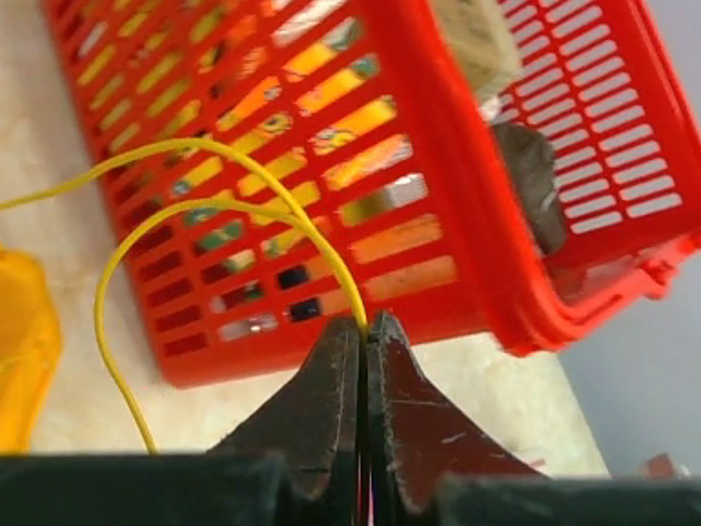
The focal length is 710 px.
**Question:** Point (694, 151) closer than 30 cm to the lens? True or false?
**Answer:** false

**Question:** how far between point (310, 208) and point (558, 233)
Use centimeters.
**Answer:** Just about 33.6 cm.

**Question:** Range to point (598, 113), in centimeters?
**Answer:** I'd say 61.3 cm.

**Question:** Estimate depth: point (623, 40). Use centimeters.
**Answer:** About 59.6 cm from the camera.

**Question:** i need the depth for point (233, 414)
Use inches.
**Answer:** That's 16.9 in.

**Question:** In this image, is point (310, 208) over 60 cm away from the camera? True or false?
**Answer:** false

